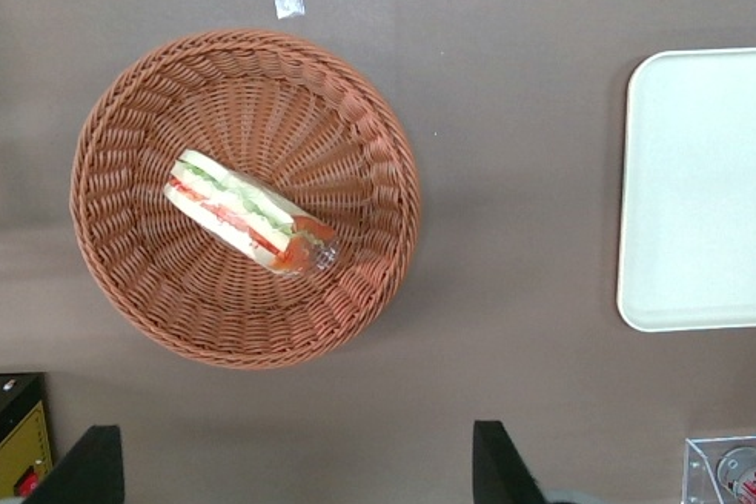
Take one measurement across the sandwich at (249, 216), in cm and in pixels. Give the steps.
Physical span ≈ 5.2 cm
Opposite edges: (232, 245), (267, 189)
Apparent span = √((267 − 232)² + (245 − 189)²) = 66 px
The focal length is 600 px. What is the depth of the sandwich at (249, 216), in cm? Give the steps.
Depth = focal length × physical span / apparent span = 600 × 5.2 / 66 = 47.3 cm
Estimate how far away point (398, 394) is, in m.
0.603
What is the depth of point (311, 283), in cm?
56.6
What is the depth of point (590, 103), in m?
0.543
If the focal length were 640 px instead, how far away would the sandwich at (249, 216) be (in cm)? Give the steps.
Depth = focal length × physical span / apparent span = 640 × 5.2 / 66 = 50.4 cm
